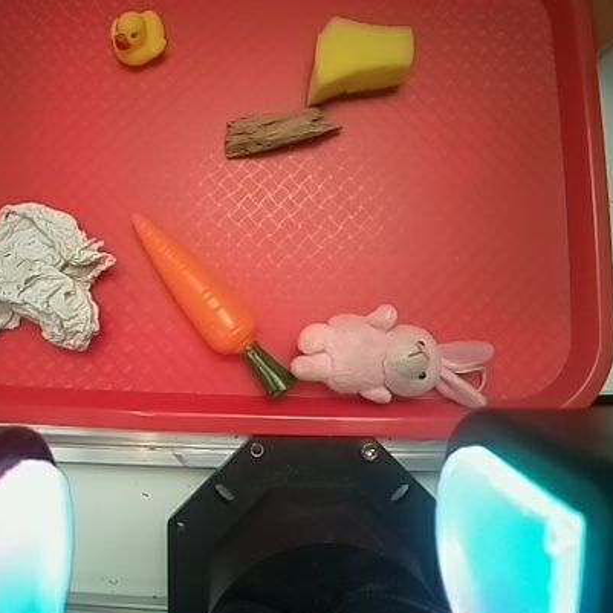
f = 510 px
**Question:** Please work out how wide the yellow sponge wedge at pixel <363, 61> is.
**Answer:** 0.054 m

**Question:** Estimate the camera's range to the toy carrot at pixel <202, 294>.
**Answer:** 0.270 m

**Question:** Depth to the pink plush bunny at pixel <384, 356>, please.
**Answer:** 0.259 m

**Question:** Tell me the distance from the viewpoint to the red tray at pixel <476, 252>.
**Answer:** 0.286 m

